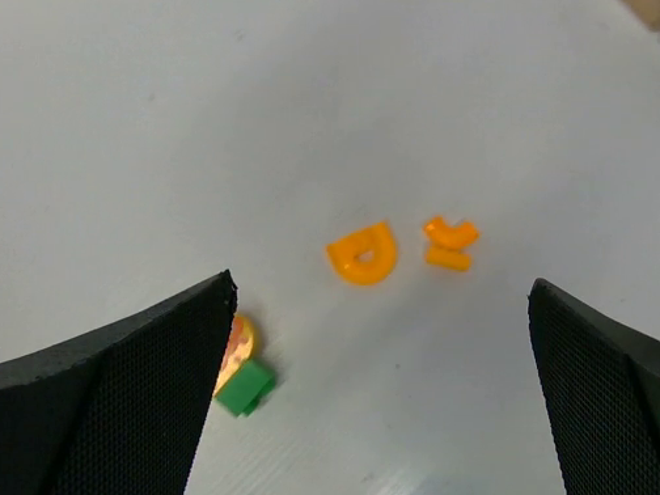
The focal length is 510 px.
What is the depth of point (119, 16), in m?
0.392
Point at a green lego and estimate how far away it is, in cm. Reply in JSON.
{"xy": [250, 385], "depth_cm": 32.3}
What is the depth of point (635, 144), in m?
0.433
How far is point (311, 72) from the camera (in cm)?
40.4
